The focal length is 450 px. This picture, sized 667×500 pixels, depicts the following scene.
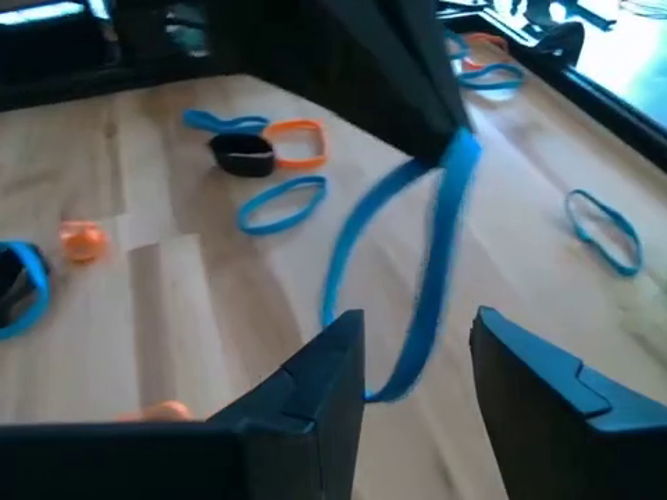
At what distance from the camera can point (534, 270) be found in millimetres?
283

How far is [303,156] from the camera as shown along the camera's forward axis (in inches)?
14.75

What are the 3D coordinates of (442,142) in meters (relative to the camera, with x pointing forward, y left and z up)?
(0.108, -0.027, 0.026)

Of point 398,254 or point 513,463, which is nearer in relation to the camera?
point 513,463

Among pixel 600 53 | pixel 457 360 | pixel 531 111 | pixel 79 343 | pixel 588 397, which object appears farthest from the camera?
pixel 600 53

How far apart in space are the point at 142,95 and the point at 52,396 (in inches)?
12.11

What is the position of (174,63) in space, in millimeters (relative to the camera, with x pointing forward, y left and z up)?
(458, 154, 183)

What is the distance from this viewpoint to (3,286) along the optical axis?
281 mm

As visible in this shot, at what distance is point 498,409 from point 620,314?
8.88 inches

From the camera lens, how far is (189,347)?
0.261 meters

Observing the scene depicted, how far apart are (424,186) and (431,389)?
0.165 m

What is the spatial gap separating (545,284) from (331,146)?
8.07 inches

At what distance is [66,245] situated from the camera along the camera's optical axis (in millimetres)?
309

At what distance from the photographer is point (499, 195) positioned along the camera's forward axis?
0.331 meters

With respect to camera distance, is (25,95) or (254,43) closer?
(254,43)

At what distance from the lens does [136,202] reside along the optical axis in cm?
34.6

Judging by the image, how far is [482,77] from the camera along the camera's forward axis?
451 mm

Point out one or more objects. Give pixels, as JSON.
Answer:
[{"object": "thin floppy blue rubber band", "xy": [406, 264]}]
